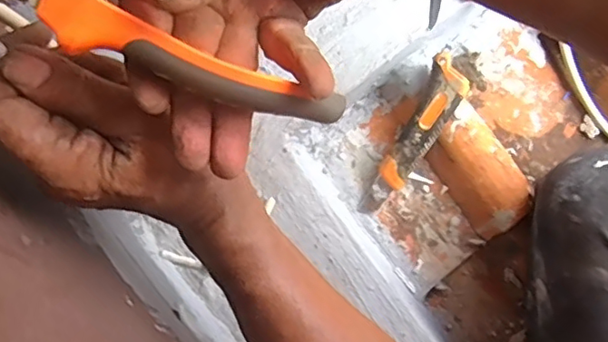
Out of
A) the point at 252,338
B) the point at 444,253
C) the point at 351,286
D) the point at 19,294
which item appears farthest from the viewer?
the point at 444,253

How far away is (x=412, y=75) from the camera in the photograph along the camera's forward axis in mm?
538

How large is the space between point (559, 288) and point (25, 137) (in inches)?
15.13

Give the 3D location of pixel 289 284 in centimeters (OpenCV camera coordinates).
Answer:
(-0.6, 6.6, 33.7)

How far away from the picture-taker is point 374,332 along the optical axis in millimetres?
364

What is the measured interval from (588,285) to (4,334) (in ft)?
1.247

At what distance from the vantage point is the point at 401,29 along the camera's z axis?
503mm

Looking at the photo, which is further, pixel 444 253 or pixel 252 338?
pixel 444 253

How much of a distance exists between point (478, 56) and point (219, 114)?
1.228ft

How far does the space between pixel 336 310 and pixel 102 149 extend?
0.531ft

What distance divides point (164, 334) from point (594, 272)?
0.315 m

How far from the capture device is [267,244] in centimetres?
33.8

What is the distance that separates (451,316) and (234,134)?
37.5 centimetres

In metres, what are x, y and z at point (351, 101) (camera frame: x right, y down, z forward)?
(0.050, -0.069, 0.559)

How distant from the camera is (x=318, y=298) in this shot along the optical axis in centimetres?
34.7

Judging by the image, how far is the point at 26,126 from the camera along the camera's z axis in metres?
0.284

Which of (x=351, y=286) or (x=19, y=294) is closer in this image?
(x=19, y=294)

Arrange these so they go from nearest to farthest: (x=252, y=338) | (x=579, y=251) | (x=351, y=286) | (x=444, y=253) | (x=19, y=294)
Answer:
(x=19, y=294), (x=252, y=338), (x=579, y=251), (x=351, y=286), (x=444, y=253)

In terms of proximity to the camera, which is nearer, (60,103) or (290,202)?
(60,103)

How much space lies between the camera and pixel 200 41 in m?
0.277

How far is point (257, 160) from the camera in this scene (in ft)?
1.607

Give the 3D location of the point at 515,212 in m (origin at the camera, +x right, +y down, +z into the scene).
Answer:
(0.205, 0.040, 0.520)

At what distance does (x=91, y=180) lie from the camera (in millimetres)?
291
